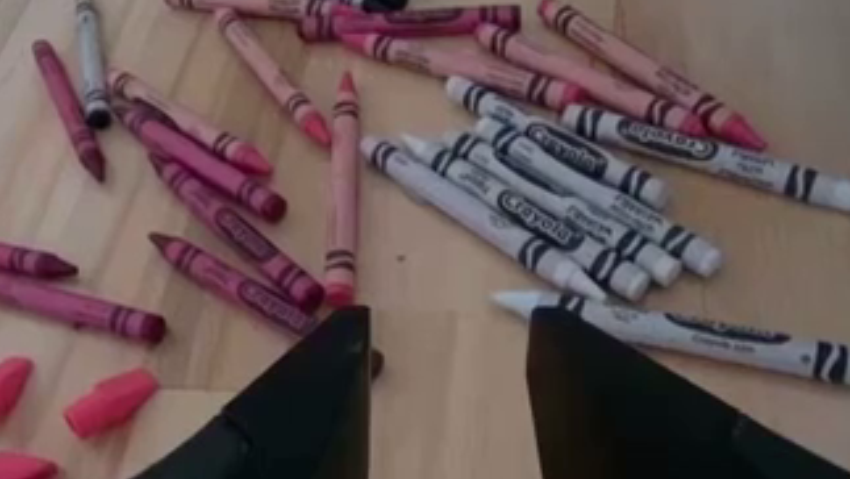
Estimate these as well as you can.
Does the end effector need a leftward or rightward shift to align with the silvery grey crayon at (822, 361)? Answer in a sentence.
The lateral correction needed for the silvery grey crayon at (822, 361) is to the right.
Report the distance the dark red crayon at (85, 311) lies ahead of the fingertips along the gripper's heading. Answer in millimeters. Answer in a sentence.
Counting only the direction the gripper points, the dark red crayon at (85, 311) is ahead of the jaw tips by 132 mm.
Should the arm shift up or down, in the image from its camera, to be aimed at the silvery grey crayon at (822, 361)? Answer in a sentence.
In the camera picture, the vertical way to aim at the silvery grey crayon at (822, 361) is down.
how far ahead of the gripper tips is the silvery grey crayon at (822, 361) along its axis
Answer in millimeters. Answer in a sentence.
Along where the gripper points, the separation between its tips and the silvery grey crayon at (822, 361) is 77 mm.
pointing line of jaws within 50 mm of the dark red crayon at (85, 311)
Reply YES or NO.
NO
